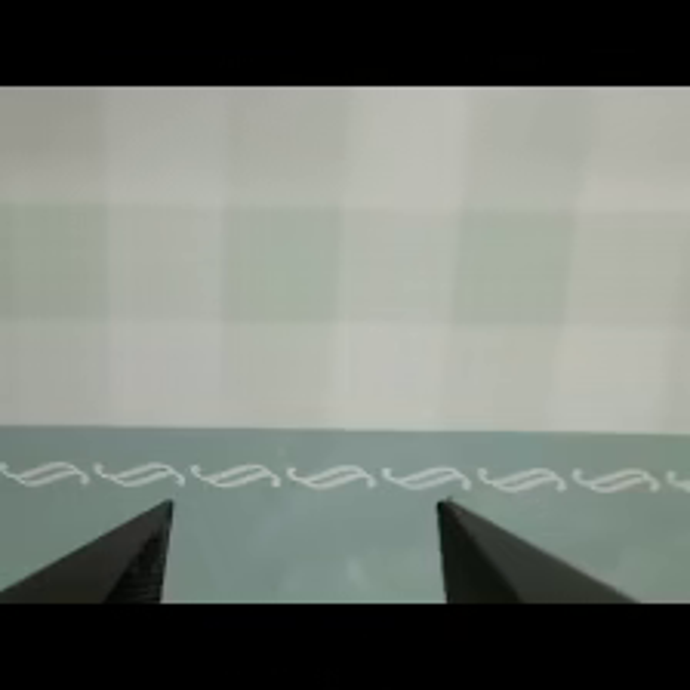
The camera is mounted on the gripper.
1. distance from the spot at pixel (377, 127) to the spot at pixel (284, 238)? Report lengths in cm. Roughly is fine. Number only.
5
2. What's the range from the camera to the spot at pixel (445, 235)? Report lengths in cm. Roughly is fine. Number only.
26
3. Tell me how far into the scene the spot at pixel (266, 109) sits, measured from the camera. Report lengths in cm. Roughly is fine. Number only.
25
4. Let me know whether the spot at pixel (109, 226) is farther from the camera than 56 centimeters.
Nope
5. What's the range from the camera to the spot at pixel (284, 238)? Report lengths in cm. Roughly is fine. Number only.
26
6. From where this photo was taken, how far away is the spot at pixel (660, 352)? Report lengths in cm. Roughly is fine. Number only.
27
